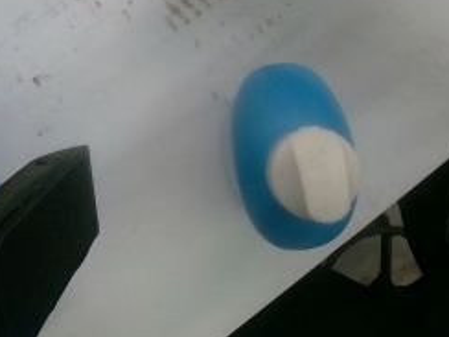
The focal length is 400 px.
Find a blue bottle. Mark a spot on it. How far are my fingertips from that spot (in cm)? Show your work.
Where the fingertips would meet: at (266, 163), depth ≈ 11.4 cm
Blue bottle: at (295, 155), depth ≈ 13.8 cm
Forward = object depth - fingertip depth = 13.8 - 11.4 = 2.4 cm
Right of the fingertips ≈ 1.2 cm
Down from the fingertips ≈ -0.1 cm
Total distance = √(forward² + right² + down²) = √(2.4² + 1.2² + (-0.1)²) = 2.7 cm
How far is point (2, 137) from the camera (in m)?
0.318
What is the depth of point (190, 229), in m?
0.326
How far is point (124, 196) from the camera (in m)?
0.323
